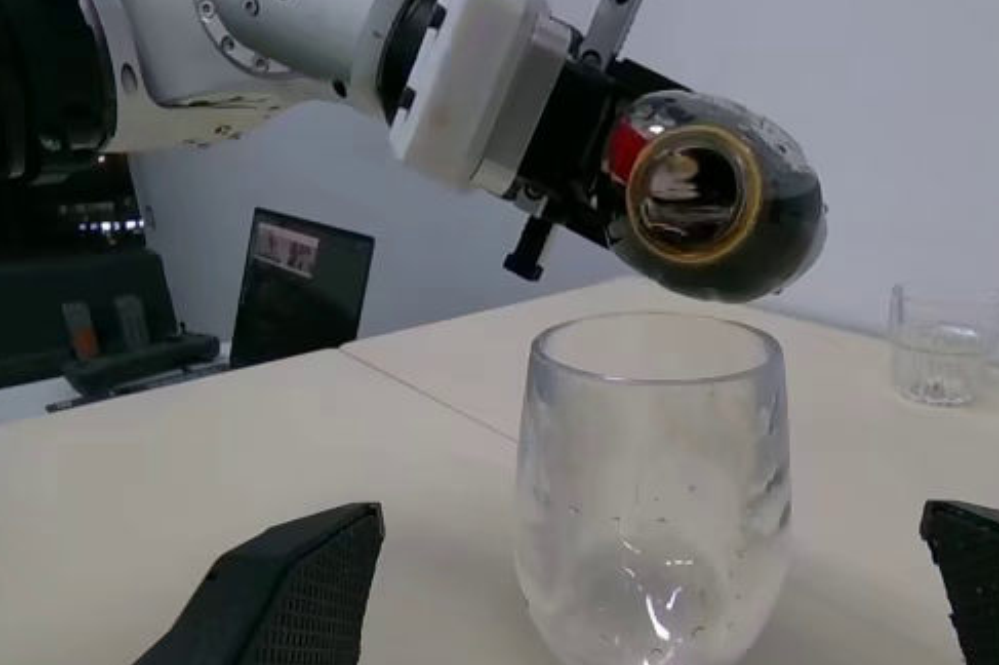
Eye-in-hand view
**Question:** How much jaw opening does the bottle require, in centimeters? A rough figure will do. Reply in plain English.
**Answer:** The width across the bottle works out to 6 centimeters.

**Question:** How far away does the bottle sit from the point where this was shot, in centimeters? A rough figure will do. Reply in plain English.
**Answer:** As far as I can tell, the bottle is 20 centimeters from the camera.

